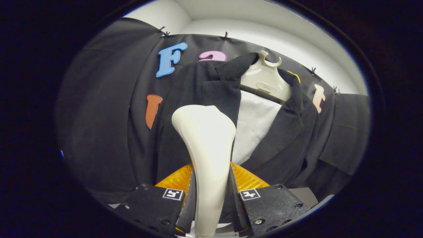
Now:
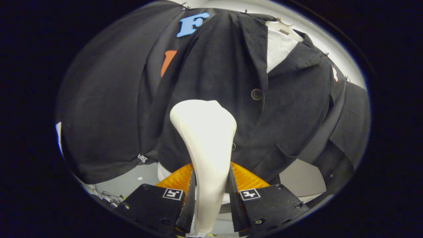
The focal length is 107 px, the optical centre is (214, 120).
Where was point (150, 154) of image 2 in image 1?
hidden
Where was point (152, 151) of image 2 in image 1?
hidden
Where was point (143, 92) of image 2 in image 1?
[132, 136]
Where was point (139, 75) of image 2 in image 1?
[126, 120]
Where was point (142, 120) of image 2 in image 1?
[135, 161]
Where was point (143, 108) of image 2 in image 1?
[135, 151]
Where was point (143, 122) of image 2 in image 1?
[136, 163]
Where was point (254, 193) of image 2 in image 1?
on the gripper
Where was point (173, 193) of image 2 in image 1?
on the gripper
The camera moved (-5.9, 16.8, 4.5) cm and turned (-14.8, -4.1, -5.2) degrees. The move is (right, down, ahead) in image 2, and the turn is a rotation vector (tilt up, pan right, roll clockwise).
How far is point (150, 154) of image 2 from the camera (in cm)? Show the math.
In image 1: hidden, so can't triangulate
Depth: about 96.9 cm
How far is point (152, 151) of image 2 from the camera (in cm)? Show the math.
In image 1: hidden, so can't triangulate
Depth: about 96.8 cm
